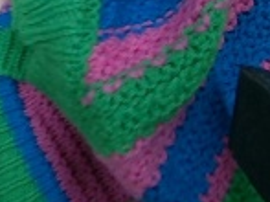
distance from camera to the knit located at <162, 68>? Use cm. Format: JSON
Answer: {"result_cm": 8.4}
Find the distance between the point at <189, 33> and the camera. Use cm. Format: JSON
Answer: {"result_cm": 8.6}
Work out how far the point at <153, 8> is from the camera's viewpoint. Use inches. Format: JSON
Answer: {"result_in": 3.6}
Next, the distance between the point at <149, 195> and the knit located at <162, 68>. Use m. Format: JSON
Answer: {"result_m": 0.028}
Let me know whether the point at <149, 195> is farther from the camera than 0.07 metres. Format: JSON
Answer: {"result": true}
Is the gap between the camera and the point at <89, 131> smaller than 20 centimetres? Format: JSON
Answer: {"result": true}
